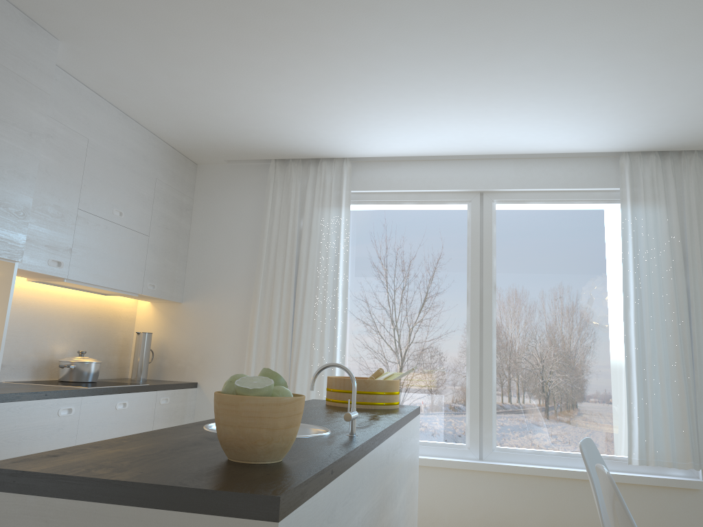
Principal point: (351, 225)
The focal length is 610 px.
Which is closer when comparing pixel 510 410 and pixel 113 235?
pixel 113 235

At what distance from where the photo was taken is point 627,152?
4.32 m

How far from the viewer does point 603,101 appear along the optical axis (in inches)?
138

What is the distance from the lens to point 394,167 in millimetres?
4709

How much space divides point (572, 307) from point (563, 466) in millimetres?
1066

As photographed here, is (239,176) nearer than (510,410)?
No

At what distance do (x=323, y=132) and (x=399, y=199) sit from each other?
88 cm

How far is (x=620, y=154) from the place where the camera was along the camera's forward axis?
4.38 m

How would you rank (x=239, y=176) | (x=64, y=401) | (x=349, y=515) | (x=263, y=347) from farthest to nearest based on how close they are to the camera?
1. (x=239, y=176)
2. (x=263, y=347)
3. (x=64, y=401)
4. (x=349, y=515)

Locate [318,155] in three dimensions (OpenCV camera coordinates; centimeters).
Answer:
(-25, -54, 469)

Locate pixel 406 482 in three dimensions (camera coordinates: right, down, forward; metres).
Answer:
(0.25, 1.15, 2.71)

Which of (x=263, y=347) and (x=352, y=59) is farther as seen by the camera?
(x=263, y=347)

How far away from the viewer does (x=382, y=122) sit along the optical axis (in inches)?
157

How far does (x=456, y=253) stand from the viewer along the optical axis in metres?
4.56

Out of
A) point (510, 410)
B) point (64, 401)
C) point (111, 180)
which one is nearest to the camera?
point (64, 401)

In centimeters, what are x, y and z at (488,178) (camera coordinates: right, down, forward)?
(102, -35, 454)

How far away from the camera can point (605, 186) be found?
435cm

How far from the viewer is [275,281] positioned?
4.62 metres

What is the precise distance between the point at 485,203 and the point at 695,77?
1.72m

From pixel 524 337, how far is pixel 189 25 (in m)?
3.03

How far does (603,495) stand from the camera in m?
1.85

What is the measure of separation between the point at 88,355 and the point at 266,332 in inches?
49.5

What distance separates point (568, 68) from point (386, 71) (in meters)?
0.94
